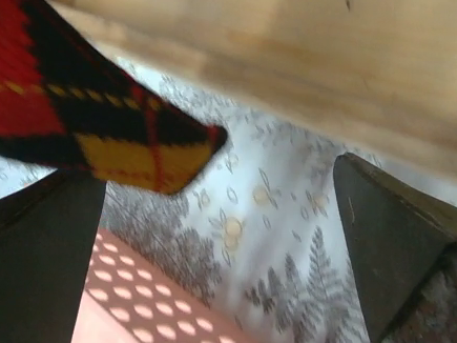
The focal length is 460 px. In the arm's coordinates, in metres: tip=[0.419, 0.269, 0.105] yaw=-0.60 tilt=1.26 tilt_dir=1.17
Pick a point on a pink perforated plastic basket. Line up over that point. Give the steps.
Pink perforated plastic basket: pixel (141, 316)
Where the gripper would land: (322, 198)
Error right in the image ≈ -0.065 m
Error up in the image ≈ -0.053 m
Image right, in the arm's axes = (cos(yaw), sin(yaw)) = (cos(-0.60), sin(-0.60)) = (0.825, -0.565)
Image up, in the arm's axes = (-sin(yaw), cos(yaw)) = (0.565, 0.825)
Move = error right · image right + error up · image up = -0.065 · (0.825, -0.565) + (-0.053) · (0.565, 0.825) = (-0.084, -0.007) m
Target = tip + move = (0.419, 0.269) + (-0.084, -0.007) = (0.335, 0.262) m
Distance to move = √((-0.084)² + (-0.007)²) = 0.084 m
Lined up to begin with (within 0.02 m)? 0.084 ≥ 0.02, so no
